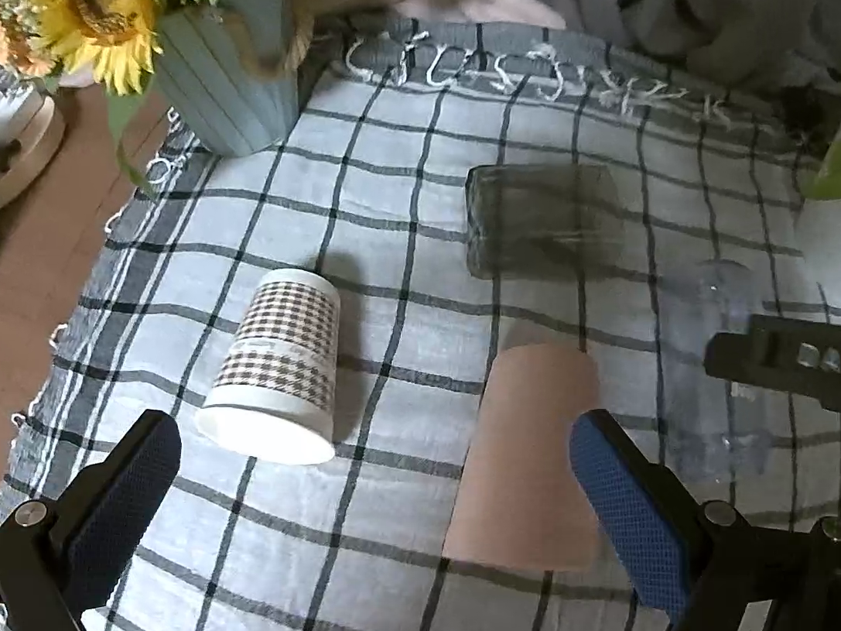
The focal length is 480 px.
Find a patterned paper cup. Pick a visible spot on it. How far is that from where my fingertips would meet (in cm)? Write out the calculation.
Where the fingertips would meet: pixel (373, 402), depth ≈ 13.1 cm
Patterned paper cup: pixel (270, 400), depth ≈ 20.7 cm
Ahead = object depth − fingertip depth = 20.7 − 13.1 = 7.6 cm
Right of the fingertips ≈ -4.7 cm
Down from the fingertips ≈ 2.1 cm
Total distance = √(ahead² + right² + down²) = √(7.6² + (-4.7)² + 2.1²) = 9.2 cm
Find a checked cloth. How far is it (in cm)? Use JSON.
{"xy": [287, 610], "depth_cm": 21.0}
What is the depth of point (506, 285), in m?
0.301
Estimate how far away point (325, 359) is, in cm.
24.0
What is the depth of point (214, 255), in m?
0.336
